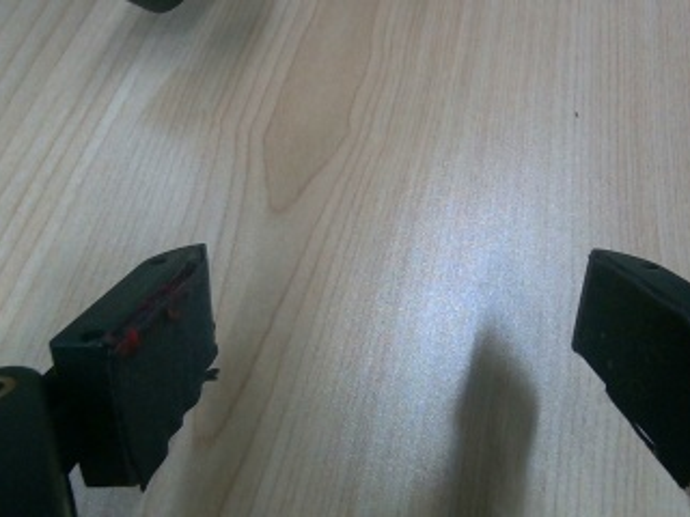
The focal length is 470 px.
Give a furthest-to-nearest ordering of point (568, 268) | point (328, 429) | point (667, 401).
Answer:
point (568, 268)
point (328, 429)
point (667, 401)

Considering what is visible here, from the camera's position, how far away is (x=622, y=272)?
0.082 meters

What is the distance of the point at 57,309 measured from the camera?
110mm

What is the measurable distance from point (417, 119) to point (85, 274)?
100 millimetres

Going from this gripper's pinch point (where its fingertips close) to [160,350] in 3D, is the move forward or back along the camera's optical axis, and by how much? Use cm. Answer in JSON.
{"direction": "back", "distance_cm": 4.1}

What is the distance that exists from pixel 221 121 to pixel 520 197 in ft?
0.291

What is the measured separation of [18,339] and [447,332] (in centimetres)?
10.0

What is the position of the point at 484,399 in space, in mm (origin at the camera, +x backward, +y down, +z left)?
(-111, 34, -33)

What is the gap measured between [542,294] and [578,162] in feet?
0.152

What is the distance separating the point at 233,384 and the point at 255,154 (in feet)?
0.207

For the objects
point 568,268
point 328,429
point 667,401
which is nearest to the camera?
point 667,401

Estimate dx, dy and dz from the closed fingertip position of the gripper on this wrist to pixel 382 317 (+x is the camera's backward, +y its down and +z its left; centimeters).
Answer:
(-0.3, 0.7, 0.2)

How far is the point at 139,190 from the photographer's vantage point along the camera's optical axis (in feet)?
0.407

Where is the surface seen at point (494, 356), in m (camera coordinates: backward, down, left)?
(-0.115, 0.024, -0.037)

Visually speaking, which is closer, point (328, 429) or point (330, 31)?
point (328, 429)

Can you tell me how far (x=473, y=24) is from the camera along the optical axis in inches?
6.25

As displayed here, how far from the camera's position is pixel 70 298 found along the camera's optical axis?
0.366ft

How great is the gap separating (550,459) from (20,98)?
6.64 inches

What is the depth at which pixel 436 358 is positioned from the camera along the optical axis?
114 mm

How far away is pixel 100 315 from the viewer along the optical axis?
0.222 feet

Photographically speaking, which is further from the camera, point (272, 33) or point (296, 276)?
point (272, 33)

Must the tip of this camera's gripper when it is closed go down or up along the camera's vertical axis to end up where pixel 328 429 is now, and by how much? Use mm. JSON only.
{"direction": "down", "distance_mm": 31}

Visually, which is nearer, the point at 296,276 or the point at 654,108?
the point at 296,276

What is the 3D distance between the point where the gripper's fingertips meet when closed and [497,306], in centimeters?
2.9

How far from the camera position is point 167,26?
0.147 meters

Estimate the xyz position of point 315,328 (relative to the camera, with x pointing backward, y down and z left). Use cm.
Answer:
(-11.4, 1.7, 0.7)

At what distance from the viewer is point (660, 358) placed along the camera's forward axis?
0.073m
